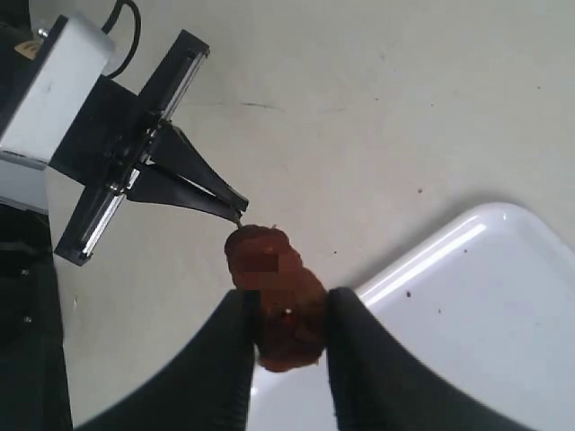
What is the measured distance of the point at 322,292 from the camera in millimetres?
115

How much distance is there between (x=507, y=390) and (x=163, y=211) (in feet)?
1.23

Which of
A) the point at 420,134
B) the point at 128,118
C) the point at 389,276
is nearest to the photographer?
the point at 128,118

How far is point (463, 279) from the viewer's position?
295 mm

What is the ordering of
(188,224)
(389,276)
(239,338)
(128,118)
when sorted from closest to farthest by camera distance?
(239,338) < (128,118) < (389,276) < (188,224)

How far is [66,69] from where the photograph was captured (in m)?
0.22

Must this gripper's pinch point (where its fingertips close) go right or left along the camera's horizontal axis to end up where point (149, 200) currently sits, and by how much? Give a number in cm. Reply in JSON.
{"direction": "left", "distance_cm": 8.7}

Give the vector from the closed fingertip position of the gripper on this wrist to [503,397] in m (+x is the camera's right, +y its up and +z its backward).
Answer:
(0.124, -0.082, -0.138)

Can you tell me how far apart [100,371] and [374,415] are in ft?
1.52

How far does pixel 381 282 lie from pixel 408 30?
23.5 centimetres

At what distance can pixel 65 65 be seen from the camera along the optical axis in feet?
0.73

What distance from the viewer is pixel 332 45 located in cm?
45.4

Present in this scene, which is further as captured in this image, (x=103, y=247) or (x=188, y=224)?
(x=103, y=247)

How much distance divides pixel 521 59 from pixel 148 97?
10.67 inches

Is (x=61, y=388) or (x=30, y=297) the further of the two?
(x=30, y=297)

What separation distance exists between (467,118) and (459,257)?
0.11 m

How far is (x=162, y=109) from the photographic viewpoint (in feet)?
0.92

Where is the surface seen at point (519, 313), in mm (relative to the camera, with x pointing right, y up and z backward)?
(141, -70, -270)

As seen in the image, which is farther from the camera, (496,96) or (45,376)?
(45,376)

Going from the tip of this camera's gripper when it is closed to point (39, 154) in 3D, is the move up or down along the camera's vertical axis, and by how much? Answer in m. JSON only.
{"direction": "up", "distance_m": 0.056}

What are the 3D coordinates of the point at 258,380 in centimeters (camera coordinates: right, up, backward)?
(-2.2, -14.3, -34.8)

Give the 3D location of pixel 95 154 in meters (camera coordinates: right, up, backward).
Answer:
(-0.120, 0.027, -0.280)

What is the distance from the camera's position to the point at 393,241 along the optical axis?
333mm

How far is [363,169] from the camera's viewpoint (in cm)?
37.4

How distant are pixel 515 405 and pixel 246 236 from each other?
0.22m

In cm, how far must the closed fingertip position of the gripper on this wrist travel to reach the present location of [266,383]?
25.2

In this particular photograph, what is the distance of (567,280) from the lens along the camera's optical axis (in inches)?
10.34
